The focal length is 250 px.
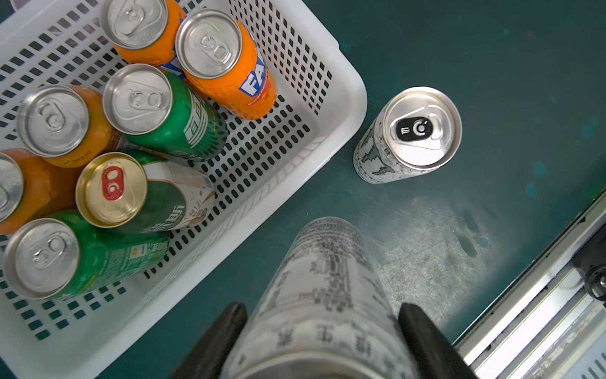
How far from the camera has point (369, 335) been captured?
6.4 cm

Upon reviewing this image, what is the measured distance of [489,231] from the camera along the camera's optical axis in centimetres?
29.6

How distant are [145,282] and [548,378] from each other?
47.8cm

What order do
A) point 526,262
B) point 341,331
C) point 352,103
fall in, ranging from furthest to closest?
point 526,262, point 352,103, point 341,331

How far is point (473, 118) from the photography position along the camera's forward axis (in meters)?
0.301

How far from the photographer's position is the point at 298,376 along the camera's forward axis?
5.8 cm

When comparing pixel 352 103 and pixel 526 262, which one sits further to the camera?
pixel 526 262

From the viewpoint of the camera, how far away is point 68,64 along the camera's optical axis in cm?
27.1

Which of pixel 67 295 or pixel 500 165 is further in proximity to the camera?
pixel 500 165

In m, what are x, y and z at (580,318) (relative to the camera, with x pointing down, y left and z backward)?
(0.142, -0.326, -0.281)

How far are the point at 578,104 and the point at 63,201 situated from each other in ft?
1.860

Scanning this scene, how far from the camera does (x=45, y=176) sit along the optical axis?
221 mm

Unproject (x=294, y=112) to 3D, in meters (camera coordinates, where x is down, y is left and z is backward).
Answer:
(-0.090, 0.009, -0.313)

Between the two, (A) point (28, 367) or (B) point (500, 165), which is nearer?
(A) point (28, 367)

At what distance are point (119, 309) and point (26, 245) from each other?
0.115 meters

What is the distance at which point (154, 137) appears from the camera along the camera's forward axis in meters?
0.212

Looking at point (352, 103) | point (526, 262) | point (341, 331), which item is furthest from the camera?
point (526, 262)

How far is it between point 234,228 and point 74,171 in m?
0.156

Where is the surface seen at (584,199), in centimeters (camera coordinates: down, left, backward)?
(1.2, -35.1, -28.8)

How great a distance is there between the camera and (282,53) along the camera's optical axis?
0.273 m

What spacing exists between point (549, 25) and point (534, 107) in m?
0.107

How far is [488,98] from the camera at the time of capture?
30.0 cm

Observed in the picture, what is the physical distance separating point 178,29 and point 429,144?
208 mm
